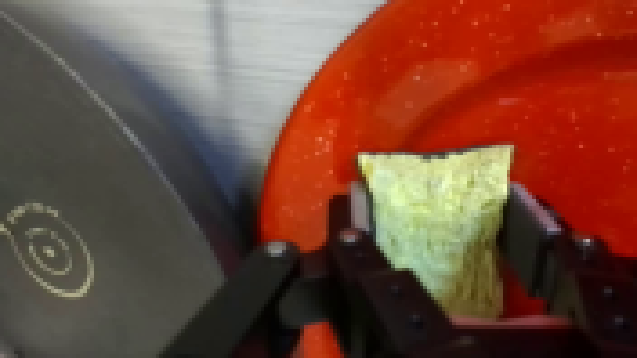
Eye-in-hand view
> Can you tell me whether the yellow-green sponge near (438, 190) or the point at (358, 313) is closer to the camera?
point at (358, 313)
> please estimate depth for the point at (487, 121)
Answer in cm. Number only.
15
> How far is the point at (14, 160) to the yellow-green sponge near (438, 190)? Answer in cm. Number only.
22
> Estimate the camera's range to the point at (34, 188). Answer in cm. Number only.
26
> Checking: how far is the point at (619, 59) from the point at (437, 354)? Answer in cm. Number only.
11
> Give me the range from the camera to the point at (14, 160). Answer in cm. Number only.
25
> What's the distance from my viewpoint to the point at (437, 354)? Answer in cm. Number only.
8
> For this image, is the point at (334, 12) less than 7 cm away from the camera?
No.
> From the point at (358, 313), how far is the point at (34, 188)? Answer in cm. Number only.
22
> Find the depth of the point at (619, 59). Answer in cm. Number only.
13
